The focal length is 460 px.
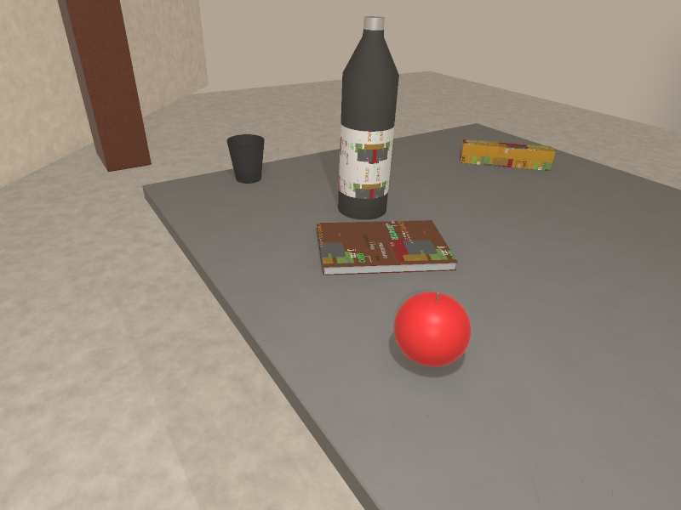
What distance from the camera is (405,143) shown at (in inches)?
45.95

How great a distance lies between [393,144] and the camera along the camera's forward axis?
115.2 cm

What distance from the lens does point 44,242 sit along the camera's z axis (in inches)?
85.43

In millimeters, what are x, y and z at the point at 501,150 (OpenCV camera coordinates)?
(362, -236, 1023)

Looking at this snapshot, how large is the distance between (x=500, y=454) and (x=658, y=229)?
61.2 cm

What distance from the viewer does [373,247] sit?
68.6 centimetres

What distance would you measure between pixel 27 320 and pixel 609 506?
1.911m

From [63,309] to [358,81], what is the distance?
63.14 inches

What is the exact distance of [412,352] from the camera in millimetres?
470

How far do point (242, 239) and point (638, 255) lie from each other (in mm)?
628

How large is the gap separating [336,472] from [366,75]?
3.311 ft

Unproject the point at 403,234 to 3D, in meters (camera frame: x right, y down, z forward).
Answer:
(0.101, -0.033, 0.725)

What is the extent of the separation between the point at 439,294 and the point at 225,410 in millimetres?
1087

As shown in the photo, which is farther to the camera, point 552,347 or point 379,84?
point 379,84

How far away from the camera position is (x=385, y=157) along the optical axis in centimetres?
74.7

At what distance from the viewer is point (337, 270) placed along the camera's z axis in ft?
2.112

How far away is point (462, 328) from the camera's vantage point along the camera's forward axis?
46.4 centimetres

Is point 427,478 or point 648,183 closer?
point 427,478

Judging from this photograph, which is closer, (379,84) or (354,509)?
(379,84)

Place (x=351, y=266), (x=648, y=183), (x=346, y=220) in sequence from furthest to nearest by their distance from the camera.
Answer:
(x=648, y=183) → (x=346, y=220) → (x=351, y=266)

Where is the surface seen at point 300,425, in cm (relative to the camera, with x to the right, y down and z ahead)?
(-11.6, 50.2, 134.1)

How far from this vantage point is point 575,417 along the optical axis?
1.467 feet

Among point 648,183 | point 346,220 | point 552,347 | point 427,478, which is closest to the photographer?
point 427,478
